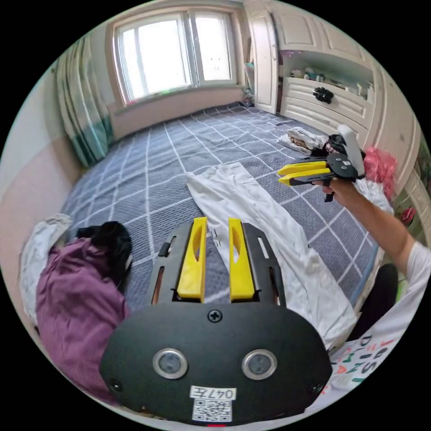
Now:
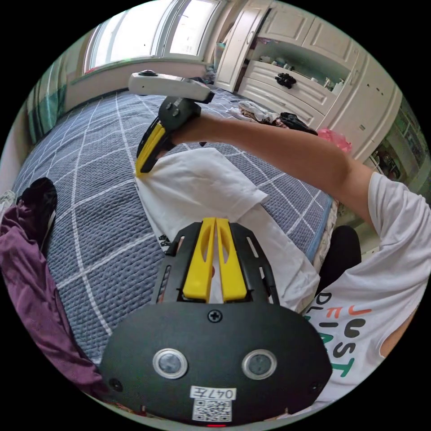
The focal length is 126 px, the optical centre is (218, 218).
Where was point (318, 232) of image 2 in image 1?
[365, 274]
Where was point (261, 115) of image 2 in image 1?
[312, 142]
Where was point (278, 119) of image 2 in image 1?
[328, 144]
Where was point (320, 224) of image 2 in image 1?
[368, 266]
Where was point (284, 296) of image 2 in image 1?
[325, 336]
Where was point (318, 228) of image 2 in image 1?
[366, 270]
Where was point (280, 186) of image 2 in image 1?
[337, 229]
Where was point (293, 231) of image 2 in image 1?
[344, 278]
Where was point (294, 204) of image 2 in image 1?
[348, 248]
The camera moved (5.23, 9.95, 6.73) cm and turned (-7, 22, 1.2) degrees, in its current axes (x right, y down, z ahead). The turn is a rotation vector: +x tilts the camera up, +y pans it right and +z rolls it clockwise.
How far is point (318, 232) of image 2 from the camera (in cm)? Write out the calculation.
In image 1: (365, 274)
Lens distortion: too large to triangulate
Depth ≈ 35.2 cm
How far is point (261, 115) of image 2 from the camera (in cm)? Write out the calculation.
In image 1: (312, 142)
Lens distortion: too large to triangulate
Depth ≈ 59.3 cm
